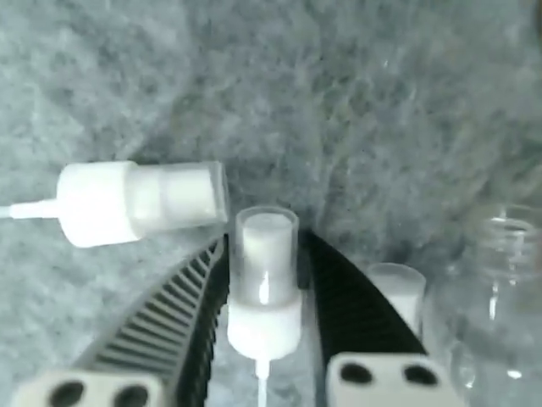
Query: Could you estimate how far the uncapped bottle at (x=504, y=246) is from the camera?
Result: Judging by eye, the uncapped bottle at (x=504, y=246) is 12.0 cm from the camera.
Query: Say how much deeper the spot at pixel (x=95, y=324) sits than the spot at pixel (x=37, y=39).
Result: Along the optical axis, the spot at pixel (x=95, y=324) is offset behind the spot at pixel (x=37, y=39) by 3.7 cm.
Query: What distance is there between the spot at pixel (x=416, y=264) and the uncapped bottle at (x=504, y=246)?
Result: Going straight from the spot at pixel (x=416, y=264) to the uncapped bottle at (x=504, y=246) covers 2.7 cm.
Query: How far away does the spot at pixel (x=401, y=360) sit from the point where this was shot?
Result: Looking through the camera, the spot at pixel (x=401, y=360) is about 7.8 cm away.
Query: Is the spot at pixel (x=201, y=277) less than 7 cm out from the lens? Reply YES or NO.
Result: NO
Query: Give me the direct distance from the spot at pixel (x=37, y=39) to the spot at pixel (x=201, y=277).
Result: Between the spot at pixel (x=37, y=39) and the spot at pixel (x=201, y=277), the distance is 7.7 cm.
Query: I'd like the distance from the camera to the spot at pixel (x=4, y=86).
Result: In this image, the depth of the spot at pixel (x=4, y=86) is roughly 10.6 cm.
